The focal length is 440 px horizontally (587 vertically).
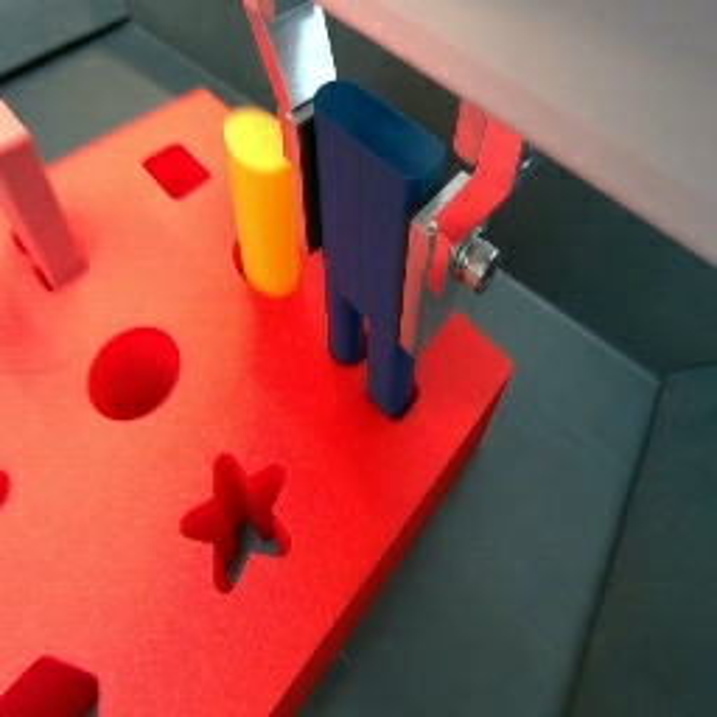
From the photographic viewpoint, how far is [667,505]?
193mm

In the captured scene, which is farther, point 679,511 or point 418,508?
point 679,511

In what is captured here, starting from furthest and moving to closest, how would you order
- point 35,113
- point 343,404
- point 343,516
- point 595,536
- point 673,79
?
1. point 35,113
2. point 595,536
3. point 343,404
4. point 343,516
5. point 673,79

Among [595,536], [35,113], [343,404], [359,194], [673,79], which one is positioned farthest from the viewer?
[35,113]

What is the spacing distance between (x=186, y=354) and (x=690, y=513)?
21.8 cm

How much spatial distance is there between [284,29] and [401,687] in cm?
18.0

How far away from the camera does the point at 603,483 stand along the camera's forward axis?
0.217 metres

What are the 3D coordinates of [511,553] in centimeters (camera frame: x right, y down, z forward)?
(7.4, 6.7, 19.9)

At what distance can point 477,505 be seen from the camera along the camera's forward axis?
0.685ft

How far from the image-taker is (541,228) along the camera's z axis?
0.258m

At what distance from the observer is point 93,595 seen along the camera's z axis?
13.6 centimetres

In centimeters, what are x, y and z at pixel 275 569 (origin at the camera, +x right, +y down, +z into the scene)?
(-2.4, 5.2, 14.2)

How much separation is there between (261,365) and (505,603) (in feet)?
0.427

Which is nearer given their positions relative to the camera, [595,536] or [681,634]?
[681,634]

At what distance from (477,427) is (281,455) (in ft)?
0.267

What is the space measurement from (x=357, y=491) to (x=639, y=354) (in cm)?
19.2

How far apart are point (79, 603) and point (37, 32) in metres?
0.400

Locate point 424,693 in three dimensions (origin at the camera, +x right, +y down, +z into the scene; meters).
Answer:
(0.029, 0.100, 0.172)

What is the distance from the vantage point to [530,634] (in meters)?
0.184

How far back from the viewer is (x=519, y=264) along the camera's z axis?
0.273 m

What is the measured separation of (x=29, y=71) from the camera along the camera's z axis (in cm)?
36.8

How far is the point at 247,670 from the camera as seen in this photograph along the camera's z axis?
0.422ft

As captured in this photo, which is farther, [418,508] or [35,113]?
[35,113]
